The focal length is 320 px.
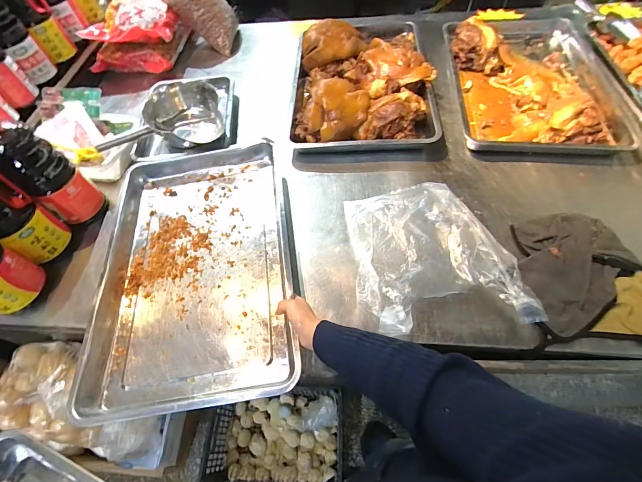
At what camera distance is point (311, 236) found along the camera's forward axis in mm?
732

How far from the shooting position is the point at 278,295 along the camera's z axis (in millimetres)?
631

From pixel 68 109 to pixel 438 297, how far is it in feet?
3.428

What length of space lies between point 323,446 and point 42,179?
3.862ft

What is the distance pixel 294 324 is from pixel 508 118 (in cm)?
80.5

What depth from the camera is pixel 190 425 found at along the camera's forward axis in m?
1.253

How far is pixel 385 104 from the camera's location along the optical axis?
830 mm

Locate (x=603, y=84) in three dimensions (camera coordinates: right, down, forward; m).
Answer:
(0.807, -0.448, 0.936)

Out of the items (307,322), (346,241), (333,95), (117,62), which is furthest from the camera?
(117,62)

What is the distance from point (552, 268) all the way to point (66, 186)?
1040mm

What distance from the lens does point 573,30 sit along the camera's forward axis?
3.396 ft

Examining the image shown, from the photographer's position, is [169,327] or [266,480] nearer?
[169,327]

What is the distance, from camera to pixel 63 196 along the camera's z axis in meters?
0.695

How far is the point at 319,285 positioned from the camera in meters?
0.669

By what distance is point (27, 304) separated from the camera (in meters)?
0.650

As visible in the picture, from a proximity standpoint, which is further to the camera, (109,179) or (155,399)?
(109,179)

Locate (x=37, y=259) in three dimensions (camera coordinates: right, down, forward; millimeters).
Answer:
(-617, 40, 678)

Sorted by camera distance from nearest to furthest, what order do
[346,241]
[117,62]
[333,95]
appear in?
[346,241], [333,95], [117,62]

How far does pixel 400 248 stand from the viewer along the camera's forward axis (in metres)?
0.696

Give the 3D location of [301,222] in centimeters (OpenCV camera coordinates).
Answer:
(-4.6, -4.4, 74.6)

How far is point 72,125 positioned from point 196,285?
2.015 feet

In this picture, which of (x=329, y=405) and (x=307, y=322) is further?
(x=329, y=405)

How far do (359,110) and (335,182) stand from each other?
201 millimetres
